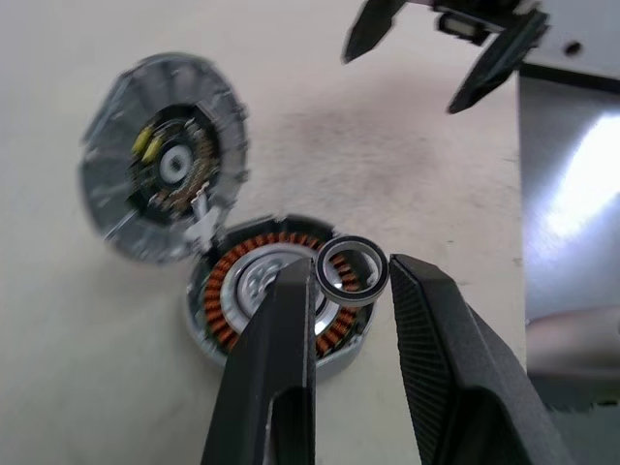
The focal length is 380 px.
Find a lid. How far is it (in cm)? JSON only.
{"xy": [162, 169], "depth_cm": 16.4}
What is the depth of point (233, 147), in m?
0.18
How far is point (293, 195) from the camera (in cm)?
26.9
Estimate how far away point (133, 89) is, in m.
0.14
